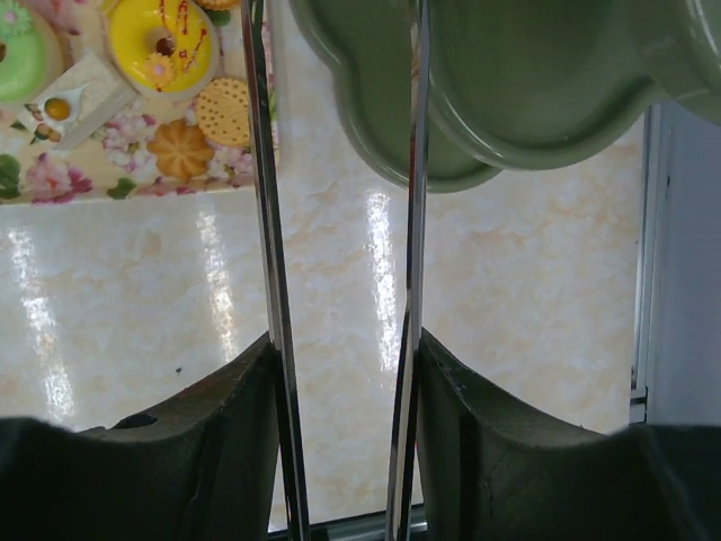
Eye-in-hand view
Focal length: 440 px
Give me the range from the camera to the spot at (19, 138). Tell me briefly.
About 31 cm.

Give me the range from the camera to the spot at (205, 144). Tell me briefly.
About 32 cm.

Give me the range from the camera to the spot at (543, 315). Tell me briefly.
About 41 cm.

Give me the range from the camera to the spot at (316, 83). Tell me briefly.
About 34 cm.

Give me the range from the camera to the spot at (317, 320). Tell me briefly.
About 37 cm.

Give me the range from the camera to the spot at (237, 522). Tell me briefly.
About 8 cm.

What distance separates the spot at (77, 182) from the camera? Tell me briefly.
Depth: 32 cm.

